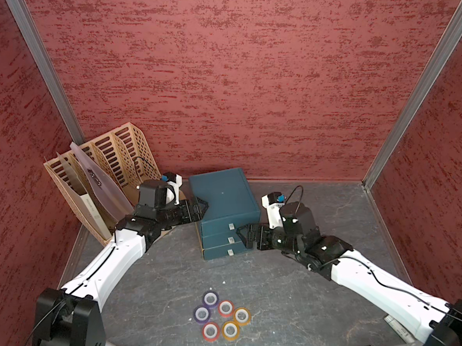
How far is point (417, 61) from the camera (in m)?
0.879
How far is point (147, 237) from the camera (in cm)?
60.7
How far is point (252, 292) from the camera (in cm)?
91.8
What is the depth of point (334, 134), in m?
1.089
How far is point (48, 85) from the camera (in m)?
0.904
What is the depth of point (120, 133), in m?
1.044
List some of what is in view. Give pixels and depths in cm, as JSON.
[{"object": "white beige paper folder", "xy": [80, 190], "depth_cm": 79.4}]
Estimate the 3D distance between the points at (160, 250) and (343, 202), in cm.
76.3
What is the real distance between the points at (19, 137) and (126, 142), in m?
0.360
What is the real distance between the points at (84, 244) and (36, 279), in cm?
20.8
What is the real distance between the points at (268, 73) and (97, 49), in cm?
53.0
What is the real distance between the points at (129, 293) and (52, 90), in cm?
70.7
